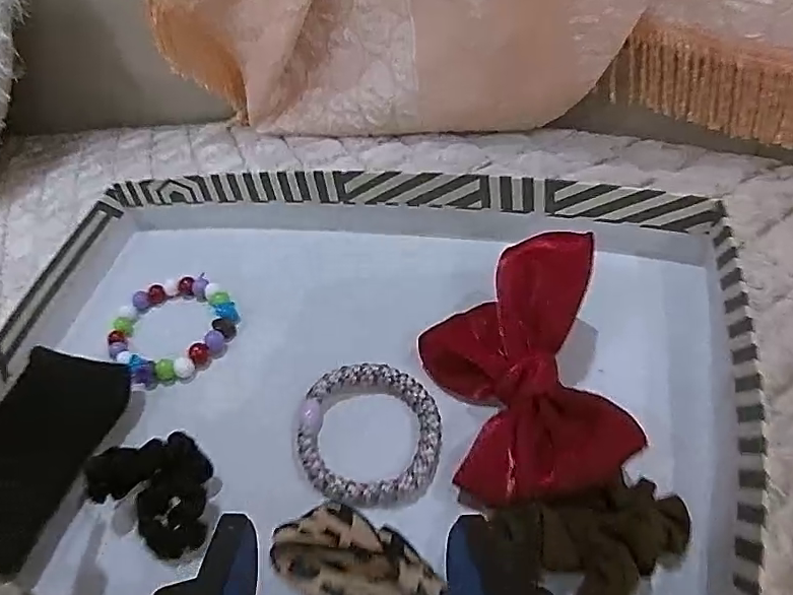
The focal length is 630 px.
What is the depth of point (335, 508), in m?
0.19
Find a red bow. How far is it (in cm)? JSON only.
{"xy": [558, 441], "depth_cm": 19.3}
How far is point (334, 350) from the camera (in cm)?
26.9
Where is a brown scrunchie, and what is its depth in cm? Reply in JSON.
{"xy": [615, 532], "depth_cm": 16.0}
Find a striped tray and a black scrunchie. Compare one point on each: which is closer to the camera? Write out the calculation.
Striped tray: at (338, 266), depth ≈ 30.0 cm
Black scrunchie: at (175, 472), depth ≈ 22.7 cm
Depths: 22.7 < 30.0
Closer: black scrunchie
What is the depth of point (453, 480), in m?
0.21
